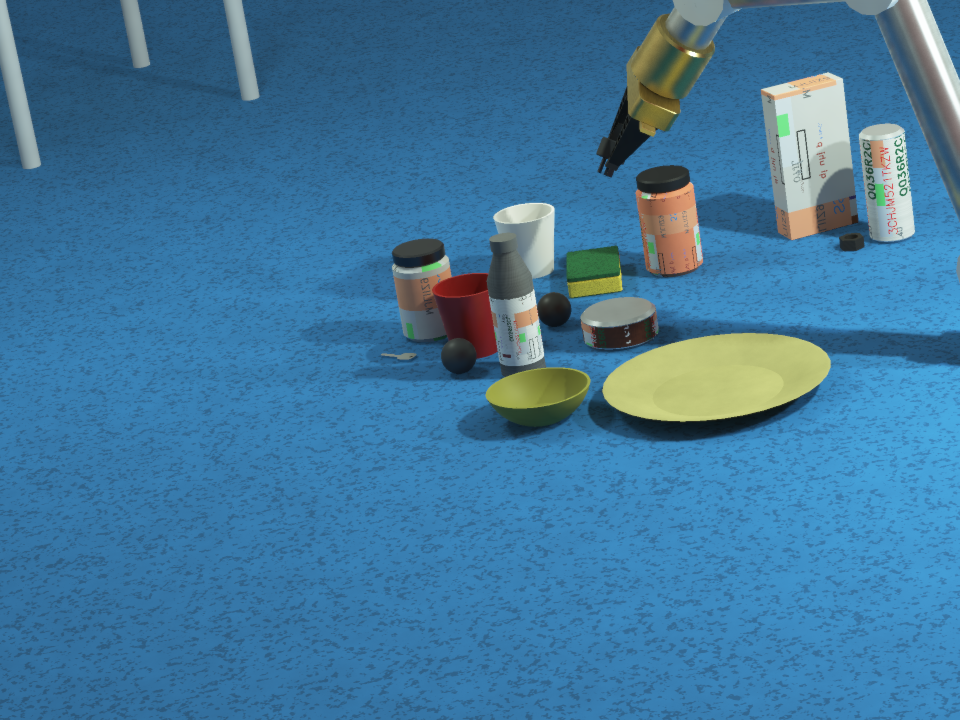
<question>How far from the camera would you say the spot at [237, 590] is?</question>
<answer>About 273 centimetres.</answer>
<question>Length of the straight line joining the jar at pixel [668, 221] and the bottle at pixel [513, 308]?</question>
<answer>About 32 centimetres.</answer>
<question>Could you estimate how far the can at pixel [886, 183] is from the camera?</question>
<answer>About 333 centimetres.</answer>
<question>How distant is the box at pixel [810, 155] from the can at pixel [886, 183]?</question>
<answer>About 11 centimetres.</answer>
